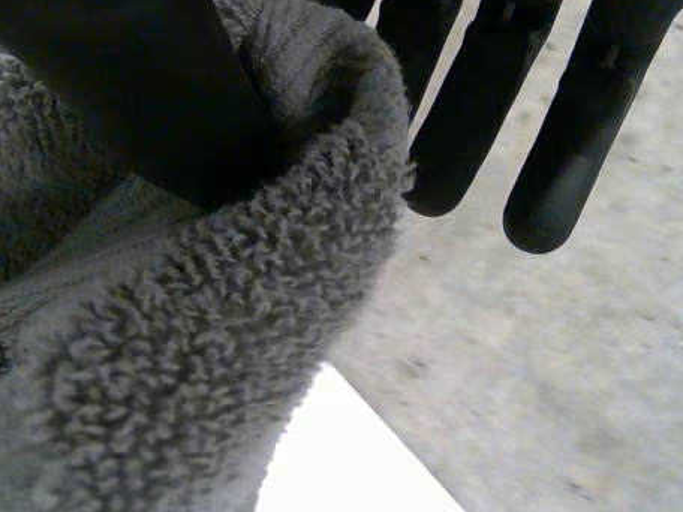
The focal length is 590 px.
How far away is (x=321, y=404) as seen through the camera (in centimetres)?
59.9

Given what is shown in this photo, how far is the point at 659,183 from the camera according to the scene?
57.6cm

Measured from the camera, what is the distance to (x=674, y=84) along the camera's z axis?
0.57 metres

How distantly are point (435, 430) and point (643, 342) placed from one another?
23.7 cm

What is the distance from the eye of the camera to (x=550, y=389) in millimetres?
617

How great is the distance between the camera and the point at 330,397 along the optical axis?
2.044 ft

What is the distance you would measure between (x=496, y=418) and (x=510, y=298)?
0.13m

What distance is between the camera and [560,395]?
24.14 inches

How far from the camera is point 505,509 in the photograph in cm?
63.5

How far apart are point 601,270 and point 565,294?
0.04 meters

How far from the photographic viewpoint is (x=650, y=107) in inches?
22.71

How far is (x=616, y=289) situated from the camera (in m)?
0.59

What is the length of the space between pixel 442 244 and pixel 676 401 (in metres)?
0.28

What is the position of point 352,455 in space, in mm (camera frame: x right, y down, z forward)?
(11, 191, 572)

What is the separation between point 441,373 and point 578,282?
0.581 feet

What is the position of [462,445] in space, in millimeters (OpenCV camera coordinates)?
(132, 207, 650)

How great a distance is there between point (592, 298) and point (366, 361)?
0.841 ft

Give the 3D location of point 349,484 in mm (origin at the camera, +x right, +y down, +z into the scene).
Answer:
(8, 203, 533)
